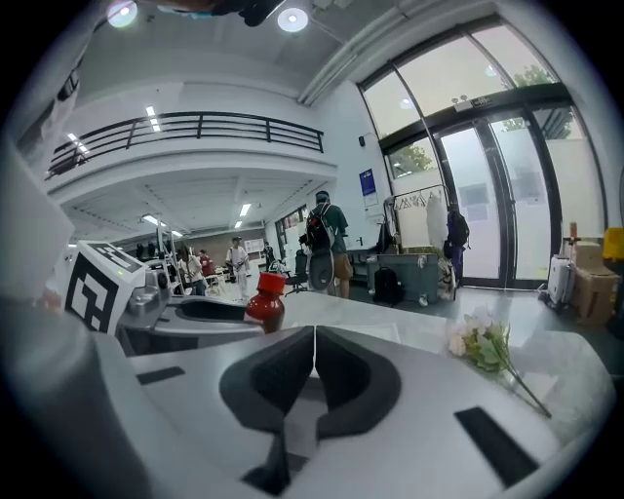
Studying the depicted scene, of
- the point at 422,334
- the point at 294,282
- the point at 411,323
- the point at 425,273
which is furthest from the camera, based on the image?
the point at 294,282

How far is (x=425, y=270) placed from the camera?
1.624m

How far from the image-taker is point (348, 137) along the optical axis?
8.702ft

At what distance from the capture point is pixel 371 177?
2.471 metres

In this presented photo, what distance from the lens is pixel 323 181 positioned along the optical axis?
138.22 inches

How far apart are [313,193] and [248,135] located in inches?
86.88

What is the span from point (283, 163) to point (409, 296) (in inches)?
119.13

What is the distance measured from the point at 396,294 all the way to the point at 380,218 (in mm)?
1356

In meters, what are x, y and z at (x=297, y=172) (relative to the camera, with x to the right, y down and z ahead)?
(-0.335, -1.544, 2.626)

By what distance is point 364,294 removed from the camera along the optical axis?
2384mm

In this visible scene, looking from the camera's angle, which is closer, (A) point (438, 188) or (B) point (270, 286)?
(B) point (270, 286)

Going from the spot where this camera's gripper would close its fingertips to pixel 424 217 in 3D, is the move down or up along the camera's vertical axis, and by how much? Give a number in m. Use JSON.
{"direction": "up", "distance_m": 0.607}

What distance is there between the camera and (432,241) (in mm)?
1914

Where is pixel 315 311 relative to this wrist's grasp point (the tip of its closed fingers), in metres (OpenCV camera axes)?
(0.008, 0.190, 0.470)

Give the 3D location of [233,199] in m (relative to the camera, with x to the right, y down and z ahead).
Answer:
(-2.245, -1.449, 3.620)

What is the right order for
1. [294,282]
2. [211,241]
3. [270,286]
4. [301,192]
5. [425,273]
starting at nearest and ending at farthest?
[270,286] < [425,273] < [294,282] < [301,192] < [211,241]

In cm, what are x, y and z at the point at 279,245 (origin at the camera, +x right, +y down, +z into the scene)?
(-140.2, -26.6, 565.0)

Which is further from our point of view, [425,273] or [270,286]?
[425,273]

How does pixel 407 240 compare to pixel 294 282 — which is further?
pixel 294 282

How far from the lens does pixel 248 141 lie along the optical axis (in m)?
2.013

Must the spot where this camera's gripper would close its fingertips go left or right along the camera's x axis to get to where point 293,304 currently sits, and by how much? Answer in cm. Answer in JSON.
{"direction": "left", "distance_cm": 9.5}

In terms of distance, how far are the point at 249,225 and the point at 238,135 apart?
12.569 ft

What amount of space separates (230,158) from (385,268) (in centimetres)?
290.9

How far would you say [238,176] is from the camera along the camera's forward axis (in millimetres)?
2627

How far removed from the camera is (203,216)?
170.17 inches

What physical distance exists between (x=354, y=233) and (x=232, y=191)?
3.127 m

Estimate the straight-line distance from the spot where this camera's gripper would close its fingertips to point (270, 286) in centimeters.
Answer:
7.0
